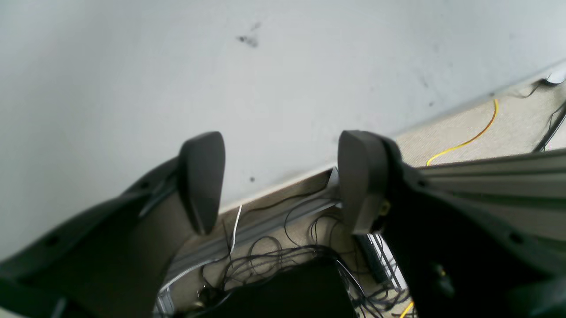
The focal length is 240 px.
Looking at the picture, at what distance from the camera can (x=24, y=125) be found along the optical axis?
16.1 centimetres

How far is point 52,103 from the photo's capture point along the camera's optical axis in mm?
161

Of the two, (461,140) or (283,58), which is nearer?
(283,58)

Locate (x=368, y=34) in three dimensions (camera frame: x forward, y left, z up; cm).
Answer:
(14.2, -4.8, 7.6)

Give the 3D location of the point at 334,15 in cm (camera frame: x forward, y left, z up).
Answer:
(14.5, -2.8, 8.9)

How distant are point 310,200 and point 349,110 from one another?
2.403 feet

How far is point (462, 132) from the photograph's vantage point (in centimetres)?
95.4

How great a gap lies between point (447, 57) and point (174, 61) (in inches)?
6.47

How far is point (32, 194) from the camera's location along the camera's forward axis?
156mm

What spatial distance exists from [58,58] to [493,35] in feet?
0.91

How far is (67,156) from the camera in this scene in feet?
0.51

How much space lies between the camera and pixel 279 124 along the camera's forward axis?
14.4cm

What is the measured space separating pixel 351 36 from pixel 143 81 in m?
0.13

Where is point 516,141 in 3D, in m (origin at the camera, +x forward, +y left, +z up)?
(0.945, -0.913, 0.078)

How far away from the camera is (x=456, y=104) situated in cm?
13.5

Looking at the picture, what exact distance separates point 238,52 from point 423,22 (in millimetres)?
110

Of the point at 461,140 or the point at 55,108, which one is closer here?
the point at 55,108

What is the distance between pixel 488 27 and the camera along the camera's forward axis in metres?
0.13

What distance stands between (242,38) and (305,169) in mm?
91

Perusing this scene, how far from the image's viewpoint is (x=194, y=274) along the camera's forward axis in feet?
2.87
